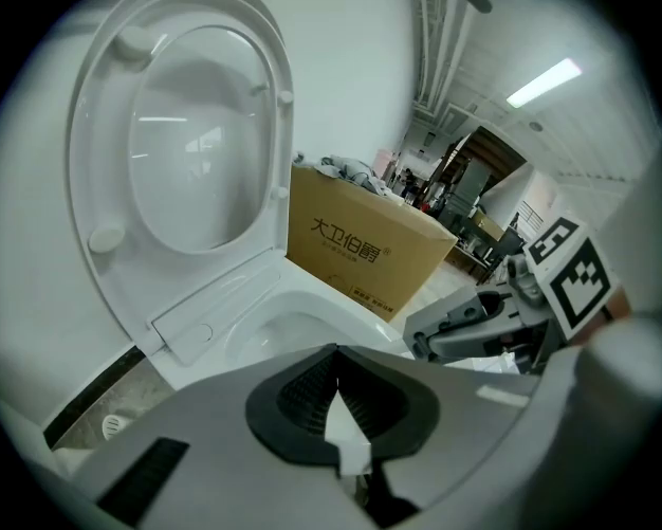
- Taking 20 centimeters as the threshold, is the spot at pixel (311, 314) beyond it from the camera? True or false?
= true
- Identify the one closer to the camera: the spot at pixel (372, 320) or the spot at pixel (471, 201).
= spot at pixel (372, 320)
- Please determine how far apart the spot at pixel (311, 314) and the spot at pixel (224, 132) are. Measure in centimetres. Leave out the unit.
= 44.7
